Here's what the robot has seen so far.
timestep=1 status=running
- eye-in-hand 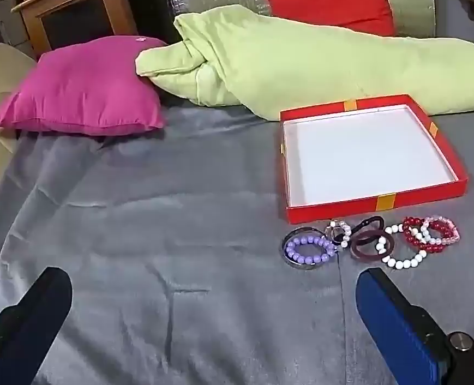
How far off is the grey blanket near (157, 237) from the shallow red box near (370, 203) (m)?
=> 0.301 m.
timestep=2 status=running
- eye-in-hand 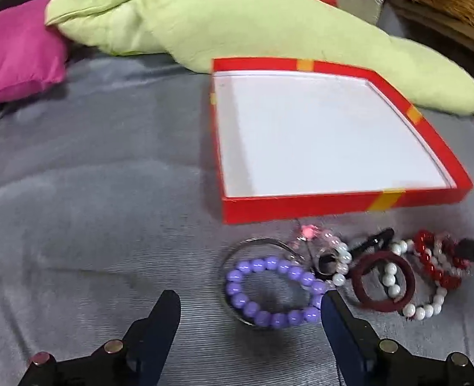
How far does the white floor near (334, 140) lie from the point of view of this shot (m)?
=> 0.266 m.
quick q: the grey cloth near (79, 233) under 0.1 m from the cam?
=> No.
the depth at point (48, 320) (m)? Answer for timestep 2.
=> 0.134 m.
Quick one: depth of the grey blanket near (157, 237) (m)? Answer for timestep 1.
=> 0.476 m.
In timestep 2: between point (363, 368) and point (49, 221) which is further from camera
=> Point (49, 221).
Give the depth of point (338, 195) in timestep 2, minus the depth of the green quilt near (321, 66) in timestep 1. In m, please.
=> -0.408 m.
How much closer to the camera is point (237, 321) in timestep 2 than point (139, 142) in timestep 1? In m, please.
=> 0.583 m.
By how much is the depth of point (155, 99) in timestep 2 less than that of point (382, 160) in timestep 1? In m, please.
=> 0.166 m.
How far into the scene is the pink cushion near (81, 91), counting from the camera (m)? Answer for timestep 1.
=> 0.646 m.
